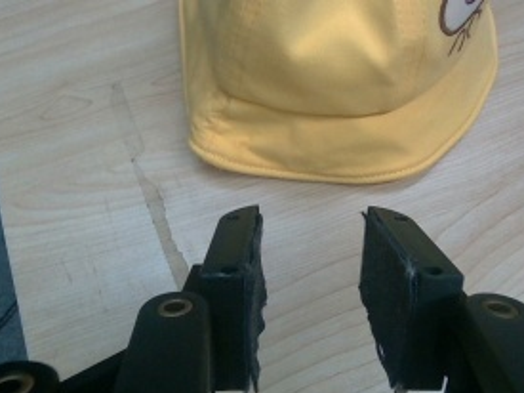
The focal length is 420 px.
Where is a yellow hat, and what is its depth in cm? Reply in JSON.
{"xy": [338, 86], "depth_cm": 18.1}
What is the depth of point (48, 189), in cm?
23.1
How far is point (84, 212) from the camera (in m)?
0.226
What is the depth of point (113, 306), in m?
0.208
